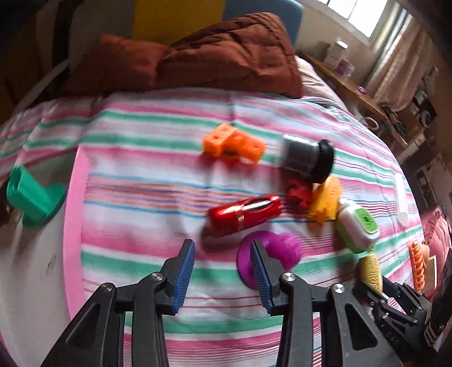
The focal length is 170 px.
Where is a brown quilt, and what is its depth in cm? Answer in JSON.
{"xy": [220, 54], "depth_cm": 21.3}
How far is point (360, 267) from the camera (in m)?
0.151
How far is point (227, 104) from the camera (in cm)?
24.0
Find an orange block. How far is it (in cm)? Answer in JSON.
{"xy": [234, 145], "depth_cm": 18.1}
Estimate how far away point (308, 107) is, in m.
0.297
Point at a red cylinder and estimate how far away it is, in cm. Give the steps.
Position in the image: (245, 214)
Edge pixels: (241, 200), (249, 228)
Apparent span = sqrt((249 - 241)^2 + (228 - 200)^2) = 29 px
True span: about 2.4 cm
Distance from the camera = focal length * true span / apparent span = 170 * 2.4 / 29 = 14.1 cm
